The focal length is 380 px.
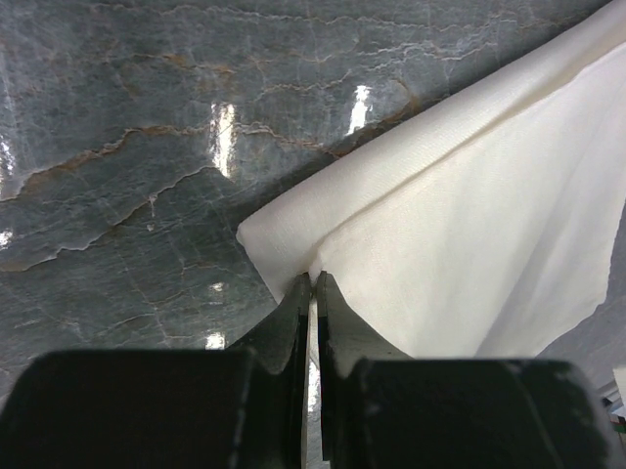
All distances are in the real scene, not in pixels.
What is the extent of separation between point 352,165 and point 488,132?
0.222 feet

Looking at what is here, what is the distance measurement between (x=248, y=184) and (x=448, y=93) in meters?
0.091

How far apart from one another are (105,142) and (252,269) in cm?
6.6

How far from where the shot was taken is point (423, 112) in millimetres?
149

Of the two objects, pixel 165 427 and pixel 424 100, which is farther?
pixel 424 100

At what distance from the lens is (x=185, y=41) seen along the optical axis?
10.3 cm

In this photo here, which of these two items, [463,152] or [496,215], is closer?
[463,152]

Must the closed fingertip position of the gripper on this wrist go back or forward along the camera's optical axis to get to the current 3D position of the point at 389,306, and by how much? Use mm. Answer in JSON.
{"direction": "forward", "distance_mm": 41}

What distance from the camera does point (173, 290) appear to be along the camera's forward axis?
0.134 meters

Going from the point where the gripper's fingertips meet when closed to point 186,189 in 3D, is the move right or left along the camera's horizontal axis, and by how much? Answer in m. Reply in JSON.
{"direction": "left", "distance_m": 0.040}

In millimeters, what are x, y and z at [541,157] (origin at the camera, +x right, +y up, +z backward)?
(113, 40, -193)

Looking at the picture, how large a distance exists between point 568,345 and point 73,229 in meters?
0.412

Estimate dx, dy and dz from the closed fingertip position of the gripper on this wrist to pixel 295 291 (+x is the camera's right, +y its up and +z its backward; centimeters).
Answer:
(-0.6, 0.1, 2.5)

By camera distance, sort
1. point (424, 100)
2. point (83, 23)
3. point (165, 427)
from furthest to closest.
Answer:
point (424, 100)
point (83, 23)
point (165, 427)

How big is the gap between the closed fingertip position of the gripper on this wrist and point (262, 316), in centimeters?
2.7

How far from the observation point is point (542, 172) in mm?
199

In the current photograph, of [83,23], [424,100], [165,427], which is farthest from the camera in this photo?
[424,100]

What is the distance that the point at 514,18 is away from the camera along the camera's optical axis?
156mm

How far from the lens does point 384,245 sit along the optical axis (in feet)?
0.554

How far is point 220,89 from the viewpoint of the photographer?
113 millimetres

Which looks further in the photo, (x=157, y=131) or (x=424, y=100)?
(x=424, y=100)

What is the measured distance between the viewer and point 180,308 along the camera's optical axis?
138 millimetres

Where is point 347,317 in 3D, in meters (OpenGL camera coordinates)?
(0.008, -0.021, -0.102)

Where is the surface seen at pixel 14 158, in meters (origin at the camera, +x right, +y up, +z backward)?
(-0.077, 0.020, -0.096)

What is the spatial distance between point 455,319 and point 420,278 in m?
0.053

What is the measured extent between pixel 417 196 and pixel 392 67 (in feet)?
0.175

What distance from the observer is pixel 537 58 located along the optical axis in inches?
6.28
